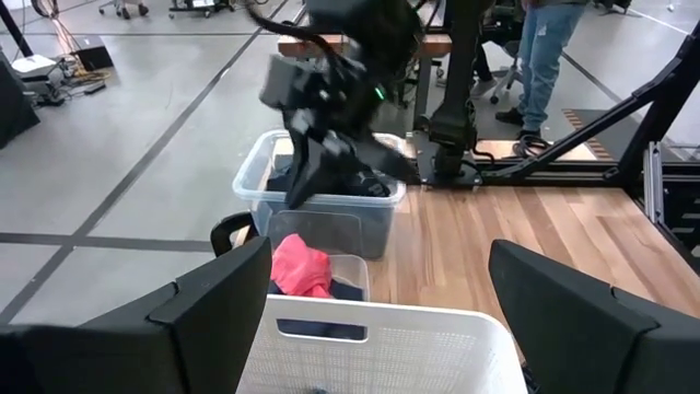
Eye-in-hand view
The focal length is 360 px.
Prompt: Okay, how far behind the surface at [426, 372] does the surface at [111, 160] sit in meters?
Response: 2.09 m more distance.

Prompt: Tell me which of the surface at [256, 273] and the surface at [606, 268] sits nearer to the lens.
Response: The surface at [256, 273], I think.

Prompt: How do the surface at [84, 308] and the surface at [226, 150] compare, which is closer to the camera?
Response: The surface at [84, 308], it seems.

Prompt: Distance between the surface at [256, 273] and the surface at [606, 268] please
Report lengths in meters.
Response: Just about 0.67 m.

